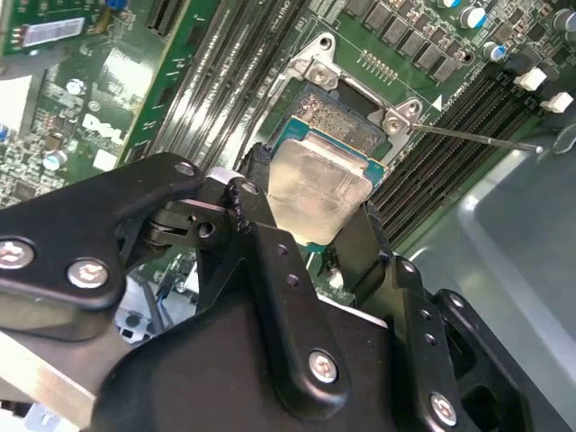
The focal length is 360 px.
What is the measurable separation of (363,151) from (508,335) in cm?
11.0

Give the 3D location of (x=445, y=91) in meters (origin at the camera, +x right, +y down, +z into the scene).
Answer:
(0.080, -0.062, 0.178)

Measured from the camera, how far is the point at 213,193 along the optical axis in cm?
11.1

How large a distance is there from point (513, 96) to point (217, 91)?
146 millimetres

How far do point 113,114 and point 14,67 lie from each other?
6.7 cm

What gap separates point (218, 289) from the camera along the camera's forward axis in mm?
95

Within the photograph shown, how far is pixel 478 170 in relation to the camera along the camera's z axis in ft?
0.662

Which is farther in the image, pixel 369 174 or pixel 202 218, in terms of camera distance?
pixel 369 174

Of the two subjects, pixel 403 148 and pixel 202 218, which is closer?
pixel 202 218

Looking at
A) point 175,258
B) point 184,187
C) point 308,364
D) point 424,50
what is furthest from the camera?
point 175,258

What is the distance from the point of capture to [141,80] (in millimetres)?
175

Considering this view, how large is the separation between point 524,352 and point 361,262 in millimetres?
81

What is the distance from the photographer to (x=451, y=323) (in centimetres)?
10.5

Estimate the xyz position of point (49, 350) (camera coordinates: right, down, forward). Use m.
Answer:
(-0.037, 0.021, 0.056)

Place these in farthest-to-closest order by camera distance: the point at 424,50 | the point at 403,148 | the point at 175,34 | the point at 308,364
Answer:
the point at 403,148 > the point at 424,50 > the point at 175,34 > the point at 308,364

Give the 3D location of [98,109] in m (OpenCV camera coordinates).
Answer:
(-0.096, -0.054, 0.182)

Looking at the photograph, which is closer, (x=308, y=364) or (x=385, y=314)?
(x=308, y=364)

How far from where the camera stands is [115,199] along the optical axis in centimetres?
8.0

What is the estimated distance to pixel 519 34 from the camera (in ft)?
0.537

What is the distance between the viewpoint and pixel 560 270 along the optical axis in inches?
5.85

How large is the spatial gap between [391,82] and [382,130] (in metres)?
0.024

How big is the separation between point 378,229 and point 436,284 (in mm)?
89

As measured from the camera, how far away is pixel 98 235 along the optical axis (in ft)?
0.224
